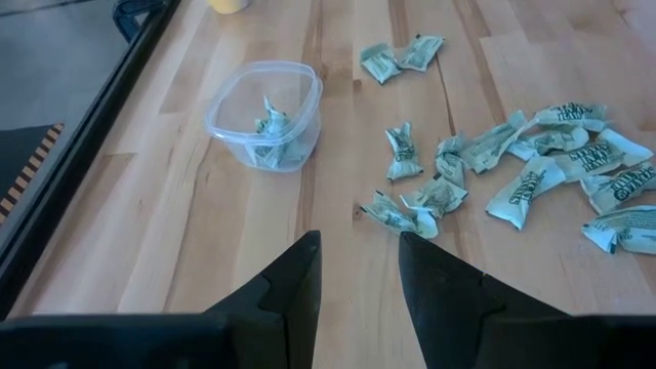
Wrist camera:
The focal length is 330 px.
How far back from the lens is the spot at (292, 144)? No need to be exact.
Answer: Somewhere near 29 cm.
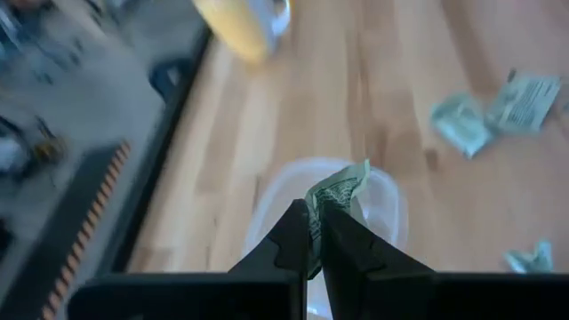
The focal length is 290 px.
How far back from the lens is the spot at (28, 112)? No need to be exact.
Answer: Somewhere near 306 cm.
